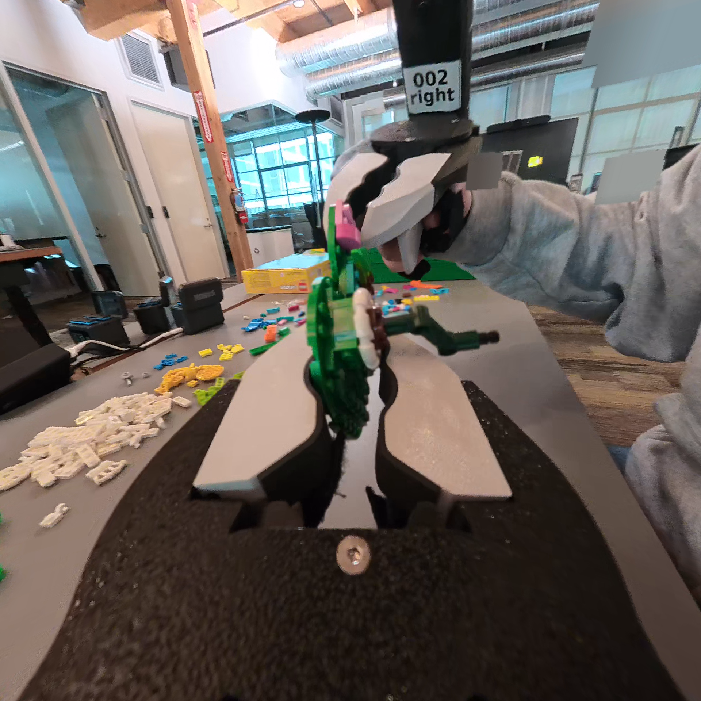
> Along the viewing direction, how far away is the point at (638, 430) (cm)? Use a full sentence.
In camera coordinates, the point at (638, 430) has a depth of 114.1 centimeters.
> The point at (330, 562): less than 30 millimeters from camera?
No
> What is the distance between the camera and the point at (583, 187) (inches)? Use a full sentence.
From where the picture was taken, the point at (583, 187) is about 184.0 inches away.
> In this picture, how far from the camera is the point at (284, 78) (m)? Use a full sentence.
The camera sees the point at (284, 78) at a depth of 4.381 meters.
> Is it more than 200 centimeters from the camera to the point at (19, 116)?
Yes
